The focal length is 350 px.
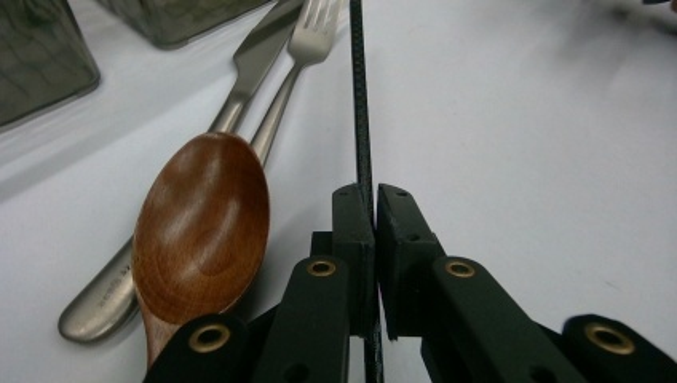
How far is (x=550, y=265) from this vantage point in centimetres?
15.1

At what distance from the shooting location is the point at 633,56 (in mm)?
260

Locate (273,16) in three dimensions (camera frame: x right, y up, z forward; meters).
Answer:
(-0.038, 0.103, 0.202)

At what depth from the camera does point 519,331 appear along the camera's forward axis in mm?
54

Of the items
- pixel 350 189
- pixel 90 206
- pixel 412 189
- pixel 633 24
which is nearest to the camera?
pixel 350 189

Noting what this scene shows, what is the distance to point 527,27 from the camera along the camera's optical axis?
255 millimetres

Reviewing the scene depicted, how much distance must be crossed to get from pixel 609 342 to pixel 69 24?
0.625ft

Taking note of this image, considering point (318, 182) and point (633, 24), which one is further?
point (633, 24)

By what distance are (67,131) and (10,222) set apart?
0.043 m

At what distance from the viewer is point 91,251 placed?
0.396 ft

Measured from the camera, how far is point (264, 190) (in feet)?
0.411

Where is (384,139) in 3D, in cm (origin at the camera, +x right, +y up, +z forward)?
(2.3, 2.6, 17.2)

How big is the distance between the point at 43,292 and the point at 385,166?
136 millimetres

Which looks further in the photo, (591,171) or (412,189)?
(591,171)

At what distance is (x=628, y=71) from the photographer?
0.812 feet

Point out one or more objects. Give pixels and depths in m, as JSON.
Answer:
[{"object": "silver metal fork", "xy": [291, 88], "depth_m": 0.179}, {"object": "silver metal knife", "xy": [256, 61], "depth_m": 0.181}, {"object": "thin black textured stick", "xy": [361, 102], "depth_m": 0.127}, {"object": "brown wooden spoon", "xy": [203, 232], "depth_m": 0.113}]

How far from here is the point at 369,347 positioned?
82 mm

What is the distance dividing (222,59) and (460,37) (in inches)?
6.16
